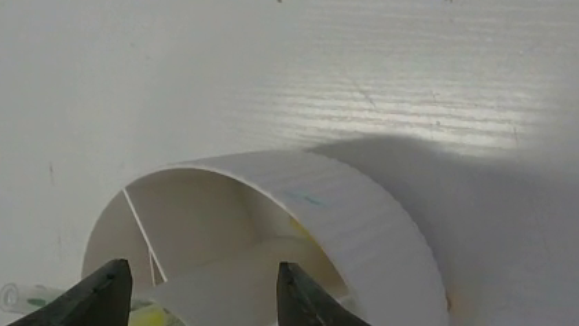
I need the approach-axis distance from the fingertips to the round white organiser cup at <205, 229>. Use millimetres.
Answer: 55 mm in the pointing direction.
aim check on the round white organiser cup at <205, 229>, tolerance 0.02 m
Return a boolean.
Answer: False
